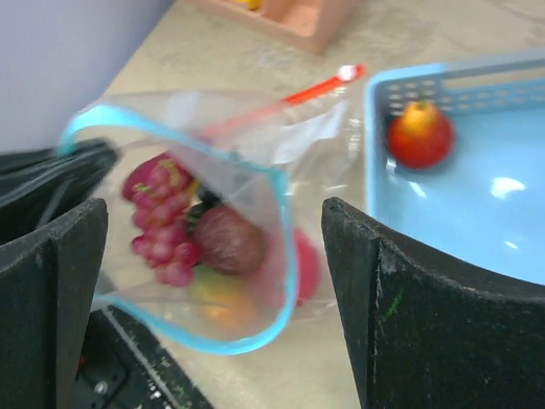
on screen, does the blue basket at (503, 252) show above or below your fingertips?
Below
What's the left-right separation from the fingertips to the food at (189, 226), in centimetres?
Left 2.3cm
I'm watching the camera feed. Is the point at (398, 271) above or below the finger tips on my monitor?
Below
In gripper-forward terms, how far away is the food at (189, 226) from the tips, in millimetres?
Around 100mm
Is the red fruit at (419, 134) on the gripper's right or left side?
Right
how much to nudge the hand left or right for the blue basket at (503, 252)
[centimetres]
Right 25.1cm
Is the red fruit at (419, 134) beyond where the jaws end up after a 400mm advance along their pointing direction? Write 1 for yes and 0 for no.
0
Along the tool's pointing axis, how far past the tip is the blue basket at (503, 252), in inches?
Around 3.1in
